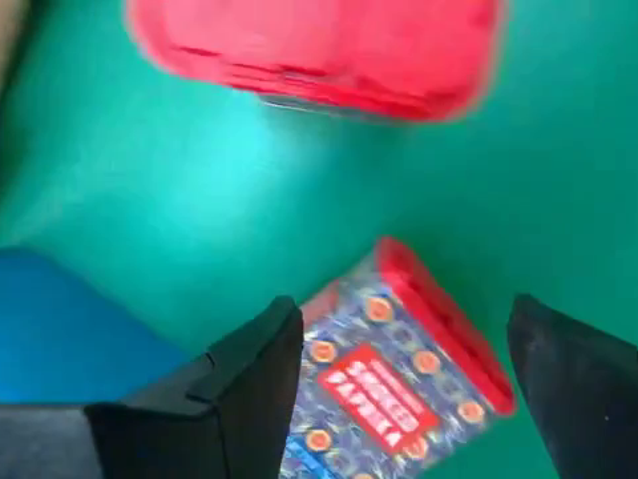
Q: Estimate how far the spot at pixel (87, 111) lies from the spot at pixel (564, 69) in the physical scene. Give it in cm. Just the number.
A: 15.5
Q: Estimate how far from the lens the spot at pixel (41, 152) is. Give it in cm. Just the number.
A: 15.3
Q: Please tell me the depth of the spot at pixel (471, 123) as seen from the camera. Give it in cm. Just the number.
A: 13.7
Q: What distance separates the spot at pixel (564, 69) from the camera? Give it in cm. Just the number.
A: 13.0
